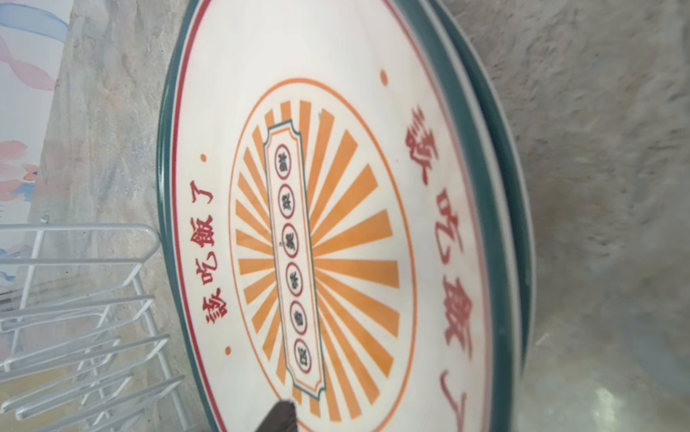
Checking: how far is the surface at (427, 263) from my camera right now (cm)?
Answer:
The depth is 9.3cm.
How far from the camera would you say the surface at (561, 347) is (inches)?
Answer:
The surface at (561, 347) sits about 4.2in away.
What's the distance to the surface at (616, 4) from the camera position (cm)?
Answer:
Roughly 8.6cm.
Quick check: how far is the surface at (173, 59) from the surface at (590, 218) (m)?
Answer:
They're about 0.175m apart.
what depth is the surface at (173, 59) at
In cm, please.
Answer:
Estimated at 18.1cm.
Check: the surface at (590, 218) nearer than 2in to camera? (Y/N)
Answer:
N
